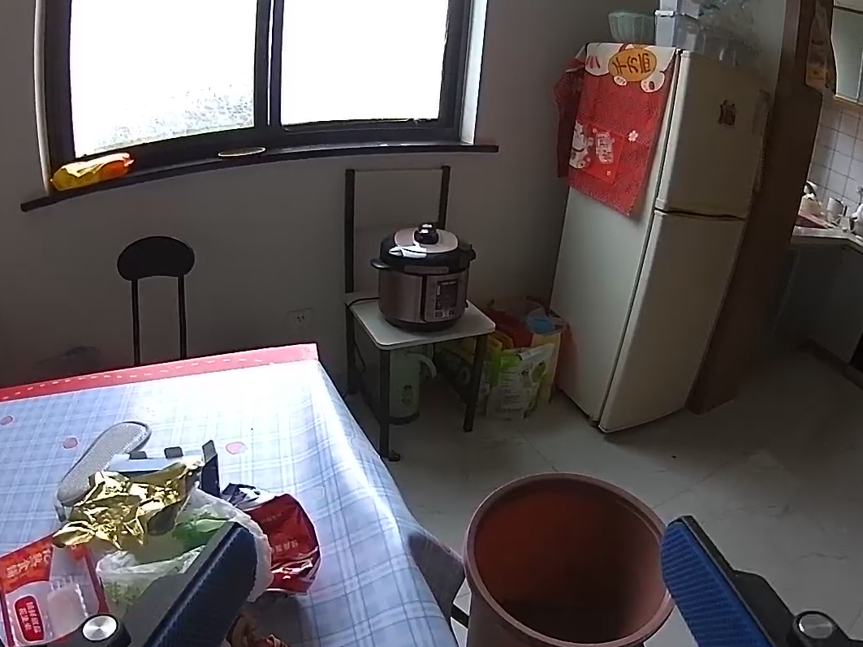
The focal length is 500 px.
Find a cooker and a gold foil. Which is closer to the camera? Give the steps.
Cooker: pixel (424, 262), depth ≈ 135.8 cm
Gold foil: pixel (122, 511), depth ≈ 36.9 cm
Compare the depths: 36.9 < 135.8
Answer: gold foil
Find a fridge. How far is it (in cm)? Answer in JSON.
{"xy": [640, 284], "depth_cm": 150.0}
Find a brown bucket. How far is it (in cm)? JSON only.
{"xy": [563, 551], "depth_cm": 67.4}
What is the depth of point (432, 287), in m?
1.398
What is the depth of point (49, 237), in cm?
109.2
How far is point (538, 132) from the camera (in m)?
1.690
